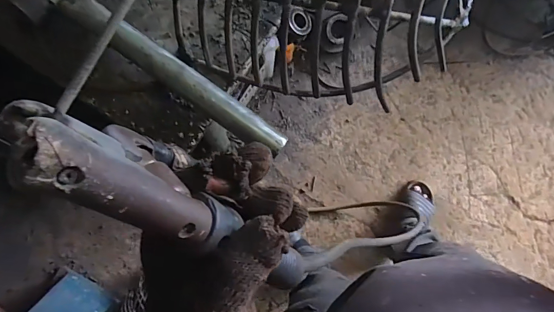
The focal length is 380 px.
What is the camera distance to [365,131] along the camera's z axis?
4.078ft

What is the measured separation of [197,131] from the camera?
1.003 feet

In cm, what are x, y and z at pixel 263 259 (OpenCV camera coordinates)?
(-0.8, 5.5, 20.5)

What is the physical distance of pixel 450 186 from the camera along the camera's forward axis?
1.238 m

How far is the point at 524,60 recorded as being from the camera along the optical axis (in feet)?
4.202

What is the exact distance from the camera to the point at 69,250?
1148 mm

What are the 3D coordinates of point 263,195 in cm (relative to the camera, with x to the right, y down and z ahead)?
(-0.9, 2.4, 24.2)

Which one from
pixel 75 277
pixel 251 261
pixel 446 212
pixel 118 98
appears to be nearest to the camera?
pixel 251 261

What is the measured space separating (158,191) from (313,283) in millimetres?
489

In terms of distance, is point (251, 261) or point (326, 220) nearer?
point (251, 261)

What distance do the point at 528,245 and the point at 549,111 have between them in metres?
0.424

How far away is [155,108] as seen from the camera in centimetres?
30.4

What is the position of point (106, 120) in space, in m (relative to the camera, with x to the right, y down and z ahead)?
(-0.142, -0.029, 0.302)

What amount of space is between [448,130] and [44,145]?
1.292 metres

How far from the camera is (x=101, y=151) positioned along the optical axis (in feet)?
0.490

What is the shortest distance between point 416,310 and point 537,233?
1216 mm

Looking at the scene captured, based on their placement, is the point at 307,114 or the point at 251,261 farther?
the point at 307,114

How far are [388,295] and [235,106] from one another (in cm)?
17.7

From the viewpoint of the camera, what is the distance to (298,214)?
252 millimetres

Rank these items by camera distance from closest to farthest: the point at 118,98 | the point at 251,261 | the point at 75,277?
the point at 251,261 → the point at 118,98 → the point at 75,277

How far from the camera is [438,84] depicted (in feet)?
4.162

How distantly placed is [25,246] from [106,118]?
1.108m

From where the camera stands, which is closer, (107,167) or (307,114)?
(107,167)
